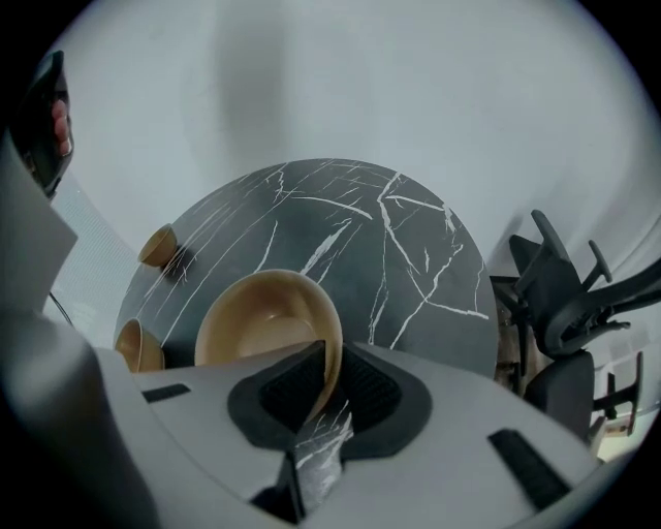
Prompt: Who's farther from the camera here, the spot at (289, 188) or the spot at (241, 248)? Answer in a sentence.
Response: Looking at the spot at (289, 188) and the spot at (241, 248), the one further back is the spot at (289, 188).

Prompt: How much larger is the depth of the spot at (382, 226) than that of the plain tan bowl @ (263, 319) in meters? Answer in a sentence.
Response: Depth-wise, the spot at (382, 226) exceeds the plain tan bowl @ (263, 319) by 0.075 m.

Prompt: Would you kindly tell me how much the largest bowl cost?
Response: Sorry, the photo can't tell me its price.

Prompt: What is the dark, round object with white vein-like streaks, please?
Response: It is a round table with a marble-patterned top.

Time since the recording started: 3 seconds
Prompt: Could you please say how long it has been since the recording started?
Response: 3 seconds.

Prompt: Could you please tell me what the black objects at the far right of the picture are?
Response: They are black office chairs with armrests.

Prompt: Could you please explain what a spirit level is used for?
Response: A spirit level is used to check whether a surface is perfectly horizontal or vertical.

